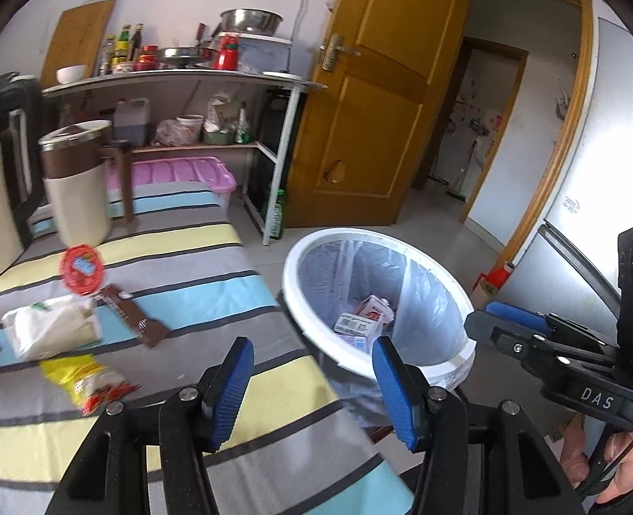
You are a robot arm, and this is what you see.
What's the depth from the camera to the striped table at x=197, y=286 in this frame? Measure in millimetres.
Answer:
231
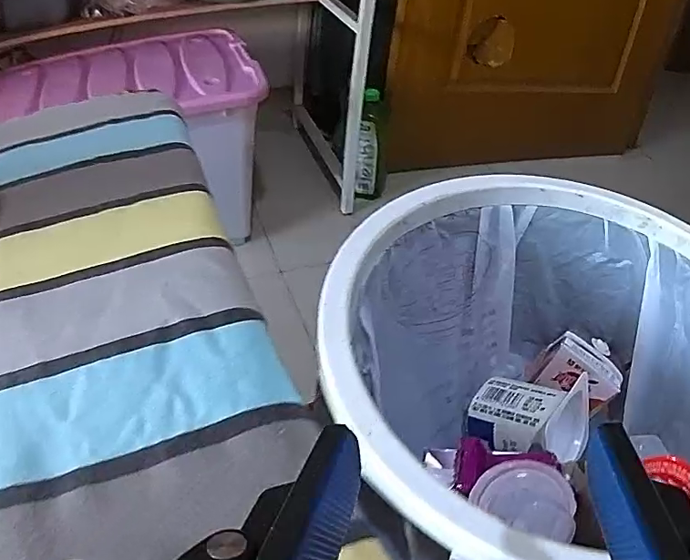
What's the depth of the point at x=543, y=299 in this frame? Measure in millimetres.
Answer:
352
